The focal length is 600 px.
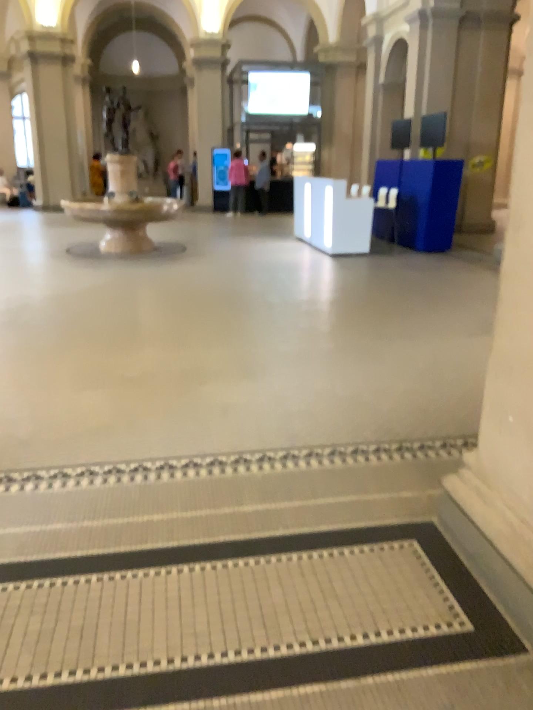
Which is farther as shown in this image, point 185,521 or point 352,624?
point 185,521

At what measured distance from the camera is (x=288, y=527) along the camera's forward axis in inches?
95.9

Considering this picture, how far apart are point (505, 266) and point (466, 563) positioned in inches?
42.9

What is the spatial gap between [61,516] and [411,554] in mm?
1436

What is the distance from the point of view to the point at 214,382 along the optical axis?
159 inches

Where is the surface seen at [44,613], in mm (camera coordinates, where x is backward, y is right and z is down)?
(-1976, -738, 860)

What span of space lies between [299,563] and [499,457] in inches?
32.3

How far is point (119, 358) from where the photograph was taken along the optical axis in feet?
14.7

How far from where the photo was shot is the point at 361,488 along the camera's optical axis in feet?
8.93

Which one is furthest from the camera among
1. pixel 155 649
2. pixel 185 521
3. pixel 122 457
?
pixel 122 457

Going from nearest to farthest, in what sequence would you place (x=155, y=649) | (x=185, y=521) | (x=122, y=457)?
(x=155, y=649) < (x=185, y=521) < (x=122, y=457)

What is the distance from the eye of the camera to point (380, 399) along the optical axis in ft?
12.4

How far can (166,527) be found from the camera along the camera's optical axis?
243 cm

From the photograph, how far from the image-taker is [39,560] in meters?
2.24

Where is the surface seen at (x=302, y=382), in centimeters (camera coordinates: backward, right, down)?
(-404, 24, 20)

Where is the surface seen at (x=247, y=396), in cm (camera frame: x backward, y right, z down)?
(-381, -13, 28)

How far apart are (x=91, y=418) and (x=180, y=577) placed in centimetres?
156

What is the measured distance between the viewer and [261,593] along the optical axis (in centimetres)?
207

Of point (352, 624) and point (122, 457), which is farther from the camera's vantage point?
point (122, 457)

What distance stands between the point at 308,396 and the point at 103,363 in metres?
1.57

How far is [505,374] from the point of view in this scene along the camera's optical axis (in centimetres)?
204

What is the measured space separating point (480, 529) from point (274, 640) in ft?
2.66
